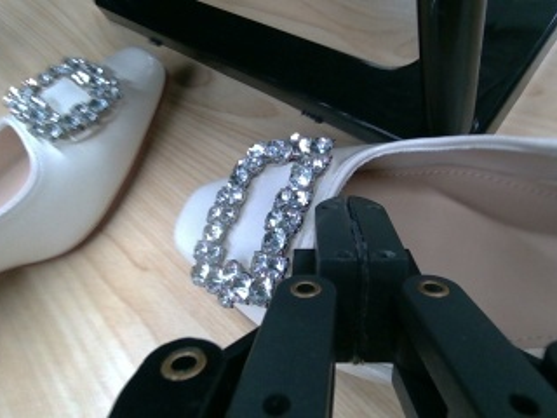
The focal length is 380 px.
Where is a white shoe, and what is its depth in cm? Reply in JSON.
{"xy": [33, 185], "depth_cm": 15.5}
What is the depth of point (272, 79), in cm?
17.5
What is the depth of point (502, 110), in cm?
13.7
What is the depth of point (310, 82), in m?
0.167
